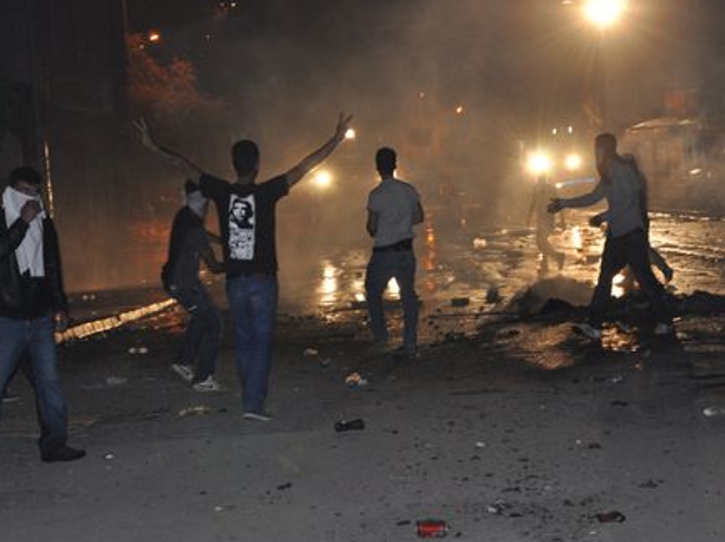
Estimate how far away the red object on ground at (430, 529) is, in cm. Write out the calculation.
Endpoints: (415, 528), (448, 528)
Actual size ≈ 12.8 cm
Size in pixels = 448 - 415 = 33 px
Focal length ≈ 1290 px
Depth = focal length · actual size / size in pixels = 1290 · 12.8 / 33 = 500.4 cm
